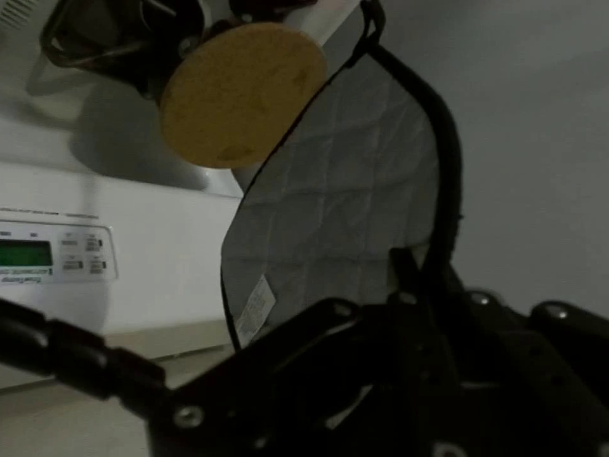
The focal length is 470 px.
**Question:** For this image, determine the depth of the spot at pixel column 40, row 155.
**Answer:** Close to 20.2 in.

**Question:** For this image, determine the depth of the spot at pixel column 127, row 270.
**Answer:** Close to 17.0 in.

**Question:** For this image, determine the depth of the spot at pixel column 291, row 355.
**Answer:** Close to 4.0 in.

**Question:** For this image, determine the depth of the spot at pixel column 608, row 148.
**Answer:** Close to 17.1 in.

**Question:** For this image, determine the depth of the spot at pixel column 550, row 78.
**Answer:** Close to 18.7 in.

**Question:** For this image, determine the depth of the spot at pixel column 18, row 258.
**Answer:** Close to 14.6 in.

